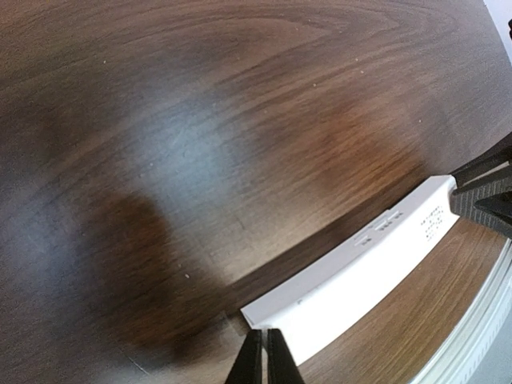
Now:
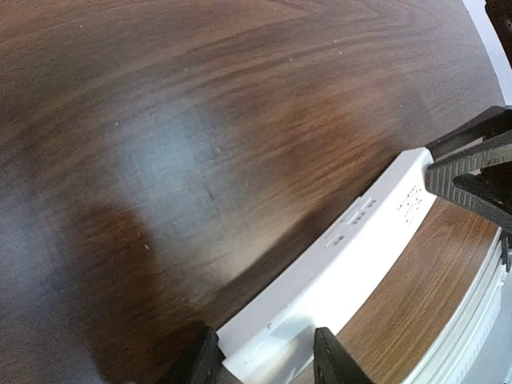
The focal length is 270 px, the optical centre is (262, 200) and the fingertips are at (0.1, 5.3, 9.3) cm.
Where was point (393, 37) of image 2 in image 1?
[412, 47]
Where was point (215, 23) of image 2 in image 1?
[239, 51]
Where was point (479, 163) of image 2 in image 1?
[498, 189]
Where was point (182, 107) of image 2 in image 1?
[213, 144]
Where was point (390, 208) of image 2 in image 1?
[413, 223]
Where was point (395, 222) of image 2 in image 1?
[416, 236]
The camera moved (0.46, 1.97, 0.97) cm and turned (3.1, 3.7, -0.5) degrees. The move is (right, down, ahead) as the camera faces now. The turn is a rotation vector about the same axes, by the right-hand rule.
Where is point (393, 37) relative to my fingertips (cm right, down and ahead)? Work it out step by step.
In image 1: (412, 47)
Lens distortion: too large to triangulate
Estimated depth ≈ 17.2 cm
Right of the camera ≈ 10.5 cm
Down from the camera ≈ -13.1 cm
From the fingertips = (right, down, depth) − fingertips = (10.5, -13.1, 17.2) − (0.1, 5.3, 9.3) = (10.4, -18.4, 7.9) cm
Between the fingers? no
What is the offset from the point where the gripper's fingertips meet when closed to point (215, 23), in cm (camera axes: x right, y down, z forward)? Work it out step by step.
In image 1: (239, 51)
Lens distortion: too large to triangulate
Estimated depth ≈ 10.9 cm
Right of the camera ≈ -2.3 cm
Down from the camera ≈ -8.5 cm
From the fingertips = (right, down, depth) − fingertips = (-2.3, -8.5, 10.9) − (0.1, 5.3, 9.3) = (-2.4, -13.8, 1.6) cm
Between the fingers? no
